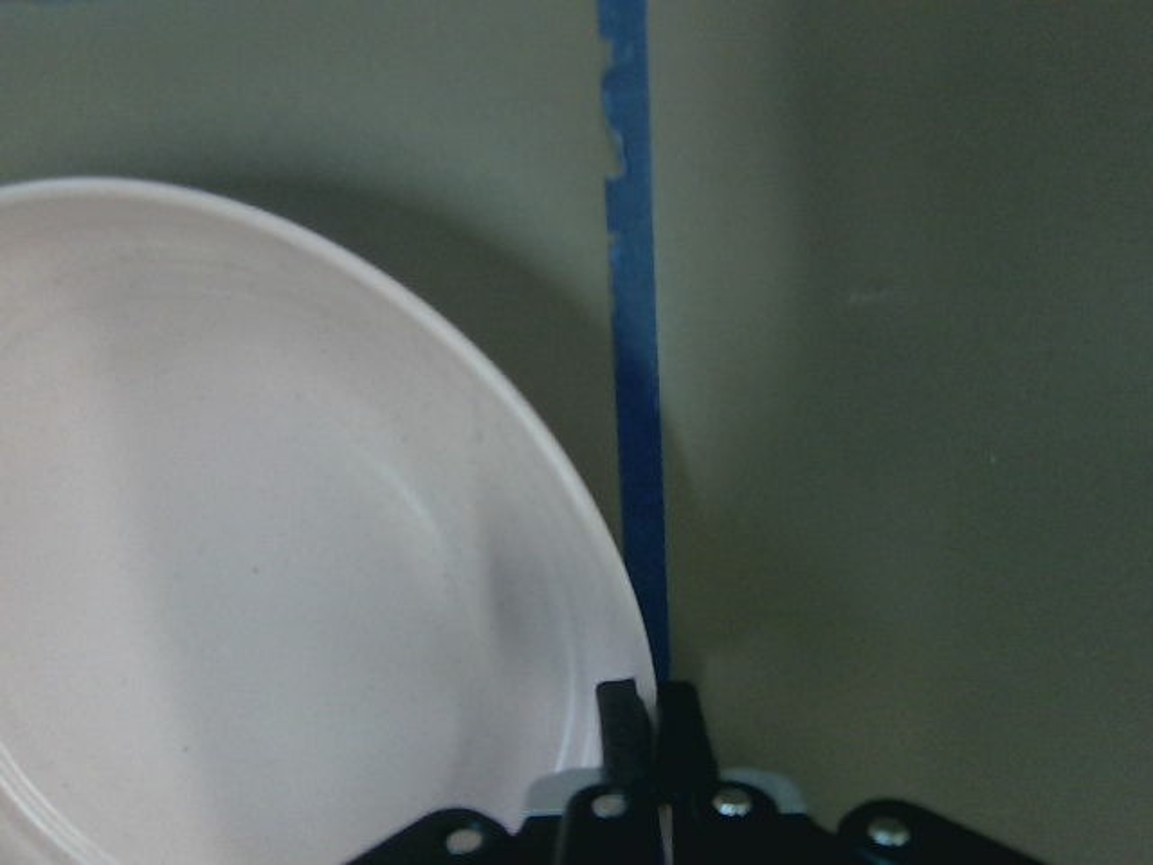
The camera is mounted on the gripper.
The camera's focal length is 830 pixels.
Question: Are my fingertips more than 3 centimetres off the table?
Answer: Yes

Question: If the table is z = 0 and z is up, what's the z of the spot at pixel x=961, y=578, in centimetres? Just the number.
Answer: 0.0

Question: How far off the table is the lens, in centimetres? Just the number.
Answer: 18.7

